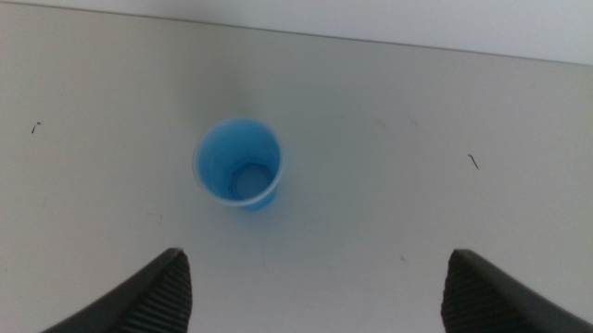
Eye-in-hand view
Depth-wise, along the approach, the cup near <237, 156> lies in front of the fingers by 269 mm.
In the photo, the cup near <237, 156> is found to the left of the gripper.
